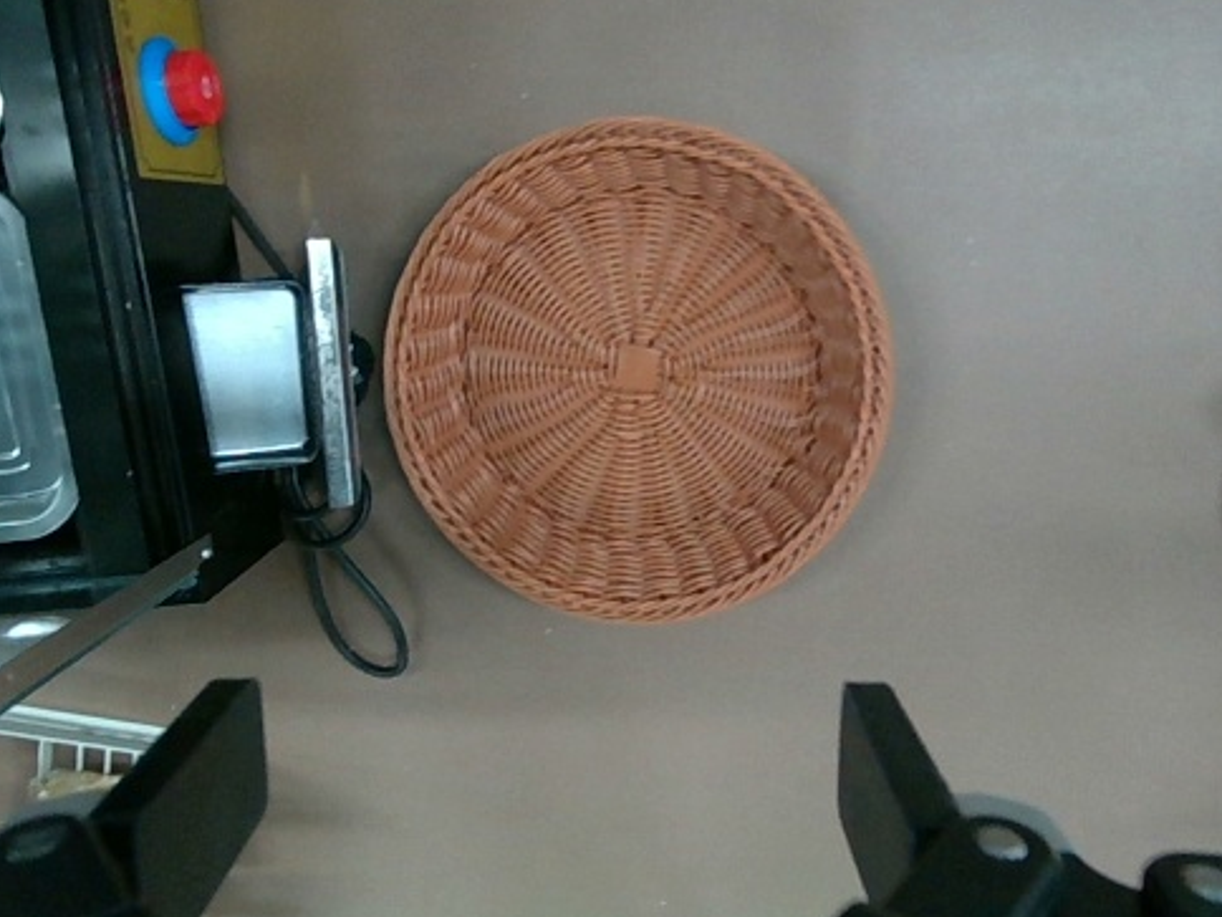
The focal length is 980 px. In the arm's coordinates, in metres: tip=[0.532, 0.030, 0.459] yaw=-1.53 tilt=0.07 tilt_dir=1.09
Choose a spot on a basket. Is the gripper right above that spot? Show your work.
Basket: at (640, 367)
Going straight down, the gripper lands at: (655, 375)
Error right in the picture ~ -0.010 m
Error up in the picture ~ 0.004 m
Picture right, in the arm's axes = (cos(yaw), sin(yaw)) = (cos(-1.53), sin(-1.53)) = (0.041, -0.999)
Picture up, in the arm's axes = (-sin(yaw), cos(yaw)) = (0.999, 0.041)
Move = error right * picture right + error up * picture up = -0.010 * (0.041, -0.999) + 0.004 * (0.999, 0.041) = (0.004, 0.010) m
Target = tip + move = (0.532, 0.030) + (0.004, 0.010) = (0.536, 0.040) m
Length of the move = sqrt(0.004**2 + 0.010**2) = 0.011 m
Lined up (within 0.02 m)? 0.011 < 0.02, so yes
